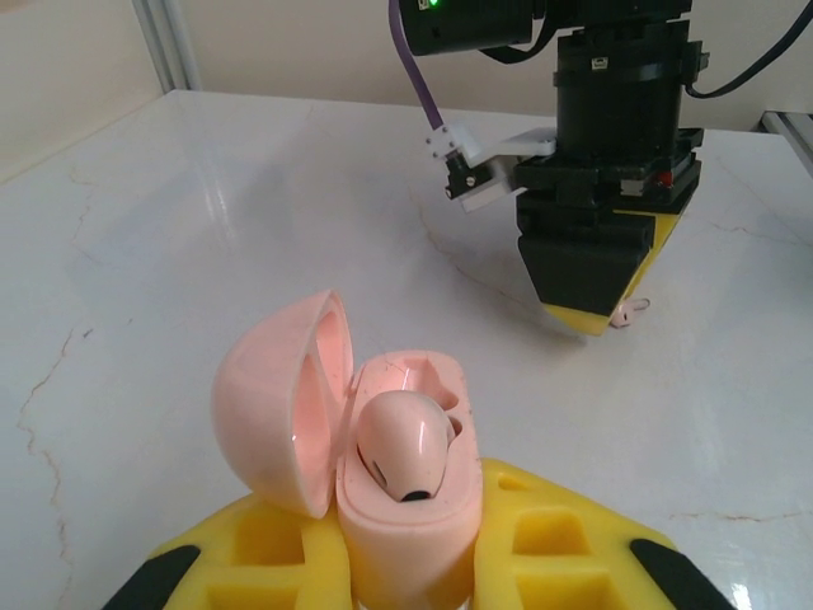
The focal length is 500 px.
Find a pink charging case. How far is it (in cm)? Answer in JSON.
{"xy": [409, 547], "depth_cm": 6.1}
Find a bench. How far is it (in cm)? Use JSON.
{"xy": [191, 216], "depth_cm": 40.8}
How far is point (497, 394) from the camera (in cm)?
26.2
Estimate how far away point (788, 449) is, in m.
0.232
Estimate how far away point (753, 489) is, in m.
0.217
